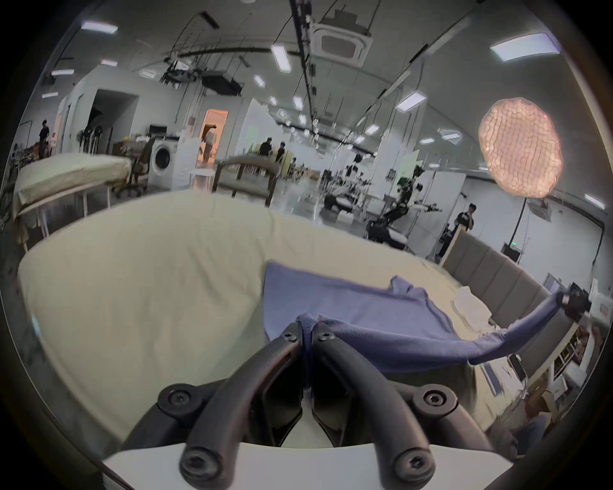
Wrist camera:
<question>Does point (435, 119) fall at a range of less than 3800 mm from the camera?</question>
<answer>No</answer>
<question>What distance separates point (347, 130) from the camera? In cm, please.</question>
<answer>Somewhere near 691.3 cm.</answer>
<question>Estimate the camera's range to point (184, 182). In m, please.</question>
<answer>About 2.385 m.</answer>
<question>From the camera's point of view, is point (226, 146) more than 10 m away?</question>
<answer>No</answer>
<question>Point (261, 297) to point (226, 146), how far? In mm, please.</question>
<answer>~7568 mm</answer>
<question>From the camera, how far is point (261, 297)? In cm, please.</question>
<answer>About 39.1 cm from the camera.</answer>
